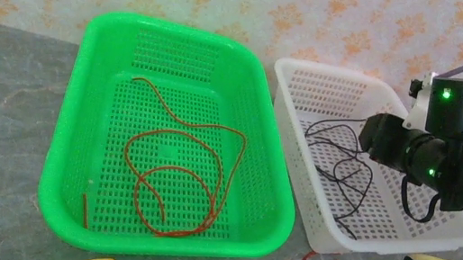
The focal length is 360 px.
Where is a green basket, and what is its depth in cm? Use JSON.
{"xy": [66, 151], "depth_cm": 35.5}
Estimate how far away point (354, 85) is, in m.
0.682
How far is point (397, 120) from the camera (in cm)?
46.1
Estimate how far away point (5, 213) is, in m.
0.385
